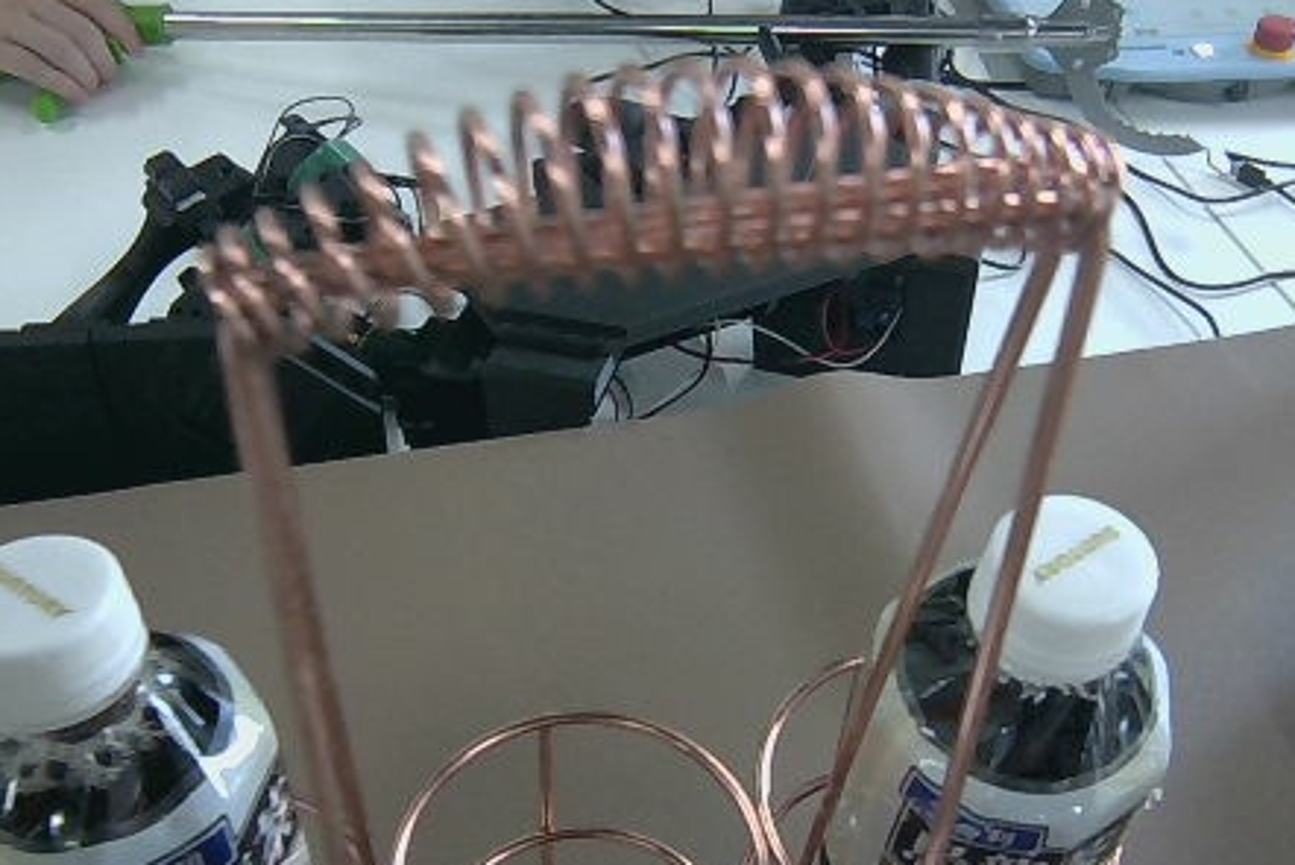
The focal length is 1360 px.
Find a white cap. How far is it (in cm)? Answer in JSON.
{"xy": [42, 634], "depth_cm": 22.1}
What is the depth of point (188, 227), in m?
0.69
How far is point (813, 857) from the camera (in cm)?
31.1
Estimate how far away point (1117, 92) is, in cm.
97.0
